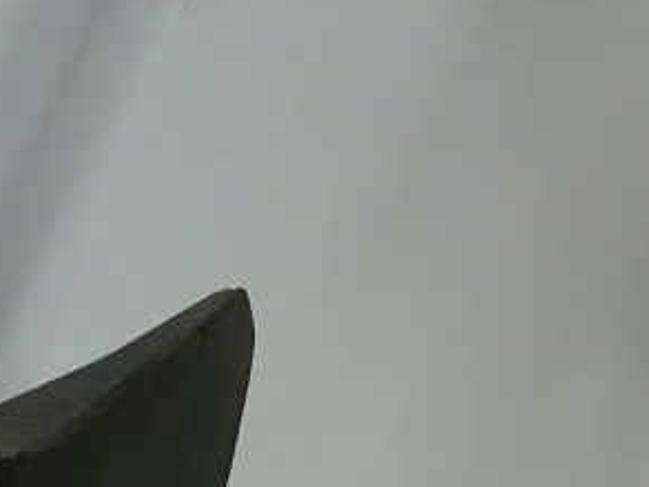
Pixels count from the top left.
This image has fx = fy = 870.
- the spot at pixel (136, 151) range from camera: 54 centimetres
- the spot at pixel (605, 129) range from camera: 41 centimetres
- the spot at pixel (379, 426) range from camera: 45 centimetres
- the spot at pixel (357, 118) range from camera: 48 centimetres
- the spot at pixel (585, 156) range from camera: 41 centimetres
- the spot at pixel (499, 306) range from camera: 43 centimetres
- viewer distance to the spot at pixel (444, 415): 43 centimetres
